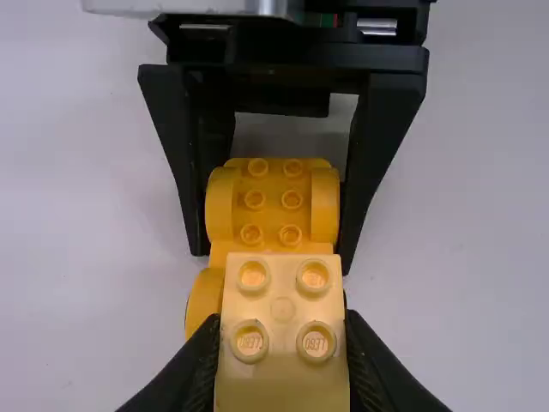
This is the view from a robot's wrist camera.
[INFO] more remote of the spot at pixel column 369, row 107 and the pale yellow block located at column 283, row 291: spot at pixel column 369, row 107
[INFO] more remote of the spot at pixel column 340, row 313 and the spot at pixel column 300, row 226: spot at pixel column 300, row 226
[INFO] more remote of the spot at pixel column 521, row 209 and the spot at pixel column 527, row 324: spot at pixel column 521, row 209
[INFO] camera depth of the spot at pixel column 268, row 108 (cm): 17.1
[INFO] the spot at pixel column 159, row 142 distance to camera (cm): 19.2
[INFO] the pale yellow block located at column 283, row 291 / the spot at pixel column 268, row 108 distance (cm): 11.0
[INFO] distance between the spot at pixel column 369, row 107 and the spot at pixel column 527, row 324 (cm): 11.6
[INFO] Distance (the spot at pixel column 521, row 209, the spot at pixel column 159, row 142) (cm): 19.5
